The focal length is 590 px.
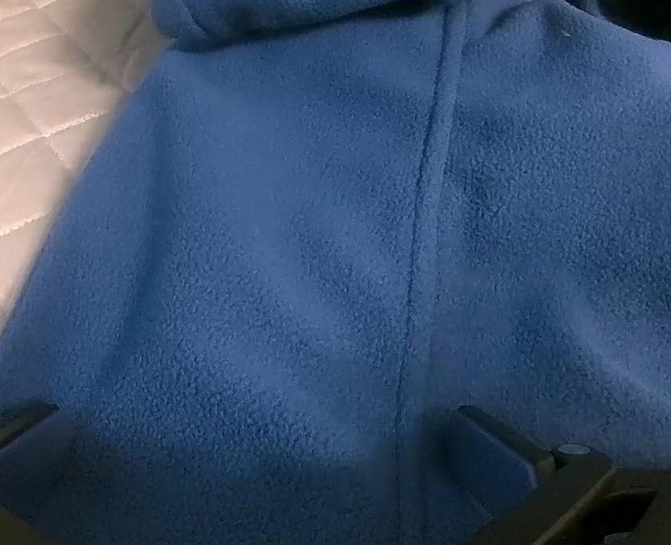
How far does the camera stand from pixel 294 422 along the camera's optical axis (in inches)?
4.97

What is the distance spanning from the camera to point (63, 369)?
129mm

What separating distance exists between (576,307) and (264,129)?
0.328 ft

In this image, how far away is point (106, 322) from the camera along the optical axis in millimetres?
136

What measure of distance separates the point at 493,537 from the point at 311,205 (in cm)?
10.3

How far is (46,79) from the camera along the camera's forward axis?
22.2 centimetres

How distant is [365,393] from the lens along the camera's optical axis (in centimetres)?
13.3

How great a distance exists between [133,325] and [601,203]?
13.0cm

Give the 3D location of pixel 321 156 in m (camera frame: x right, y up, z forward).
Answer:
(-0.004, 0.032, 0.163)

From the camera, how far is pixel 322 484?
122mm

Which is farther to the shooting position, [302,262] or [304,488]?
[302,262]

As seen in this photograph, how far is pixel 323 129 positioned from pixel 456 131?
0.039m

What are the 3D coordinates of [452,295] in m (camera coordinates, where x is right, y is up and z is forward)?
(0.030, -0.006, 0.147)

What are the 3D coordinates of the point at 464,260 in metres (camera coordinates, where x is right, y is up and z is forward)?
(0.034, 0.003, 0.152)

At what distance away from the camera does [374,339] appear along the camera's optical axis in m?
0.138

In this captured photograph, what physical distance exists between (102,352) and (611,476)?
0.113 m

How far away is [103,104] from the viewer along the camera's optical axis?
0.216m

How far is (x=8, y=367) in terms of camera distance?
126 millimetres

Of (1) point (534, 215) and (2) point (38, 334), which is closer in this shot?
(2) point (38, 334)

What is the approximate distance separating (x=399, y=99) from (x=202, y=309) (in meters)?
0.086

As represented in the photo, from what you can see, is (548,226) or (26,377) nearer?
(26,377)
